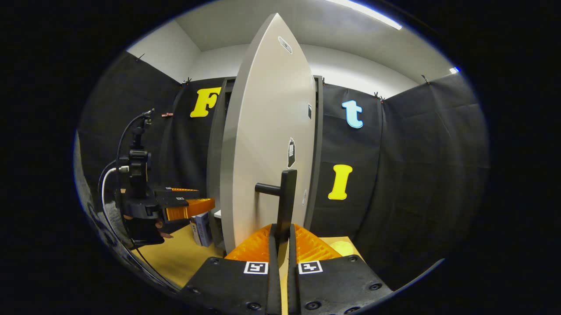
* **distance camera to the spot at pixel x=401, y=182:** 713 mm.
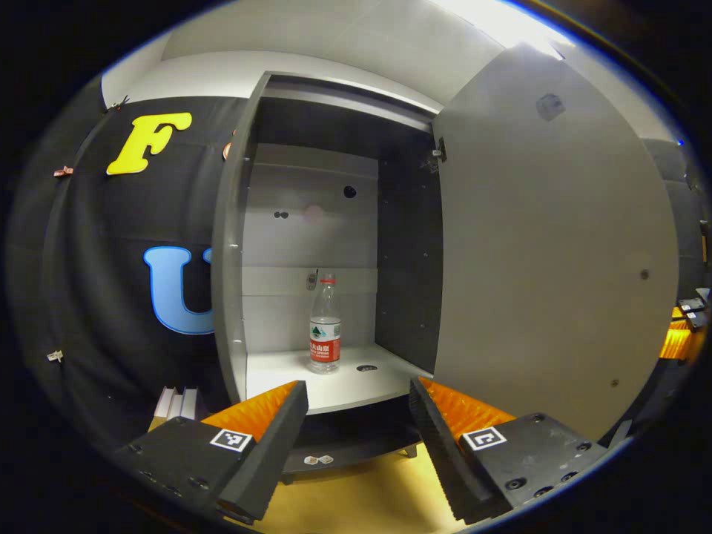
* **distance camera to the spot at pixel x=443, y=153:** 399 mm.
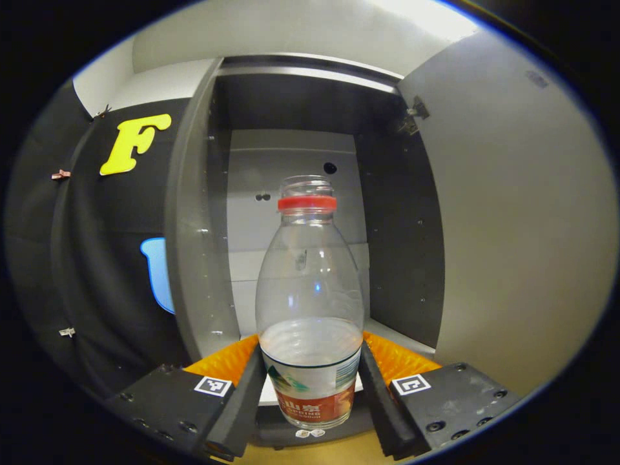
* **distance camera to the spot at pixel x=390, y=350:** 99 mm.
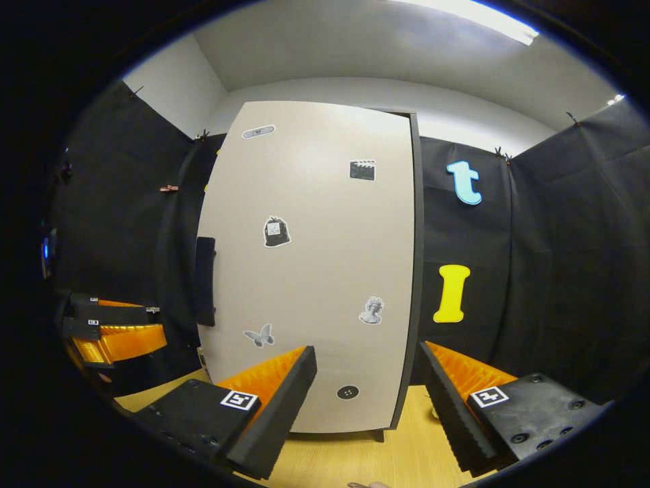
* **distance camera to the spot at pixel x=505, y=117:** 953 mm.
